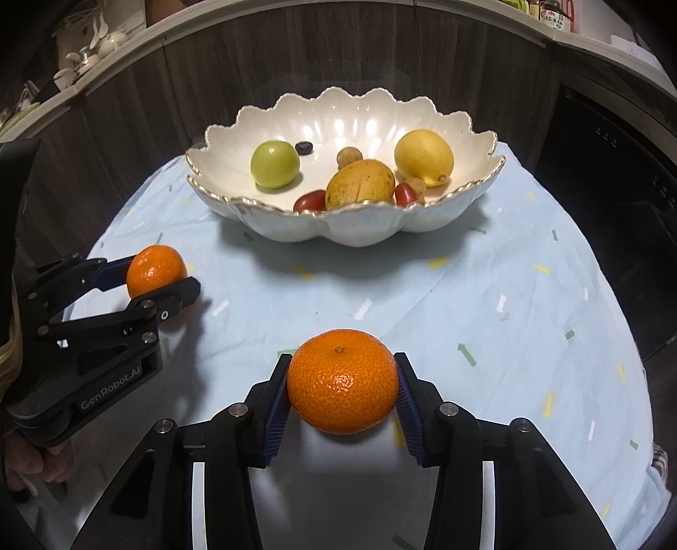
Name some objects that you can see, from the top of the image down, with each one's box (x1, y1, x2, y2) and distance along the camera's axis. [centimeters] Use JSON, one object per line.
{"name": "white scalloped bowl", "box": [186, 88, 506, 247], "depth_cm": 28.2}
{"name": "yellow lemon", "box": [394, 129, 454, 187], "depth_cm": 19.2}
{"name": "green apple", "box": [250, 140, 300, 190], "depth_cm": 20.7}
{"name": "small black object", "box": [294, 141, 313, 156], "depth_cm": 26.6}
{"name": "yellow lemon", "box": [325, 159, 395, 210], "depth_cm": 17.7}
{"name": "red date fruit", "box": [394, 183, 419, 207], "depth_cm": 18.9}
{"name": "red date fruit", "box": [293, 190, 326, 212], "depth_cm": 19.4}

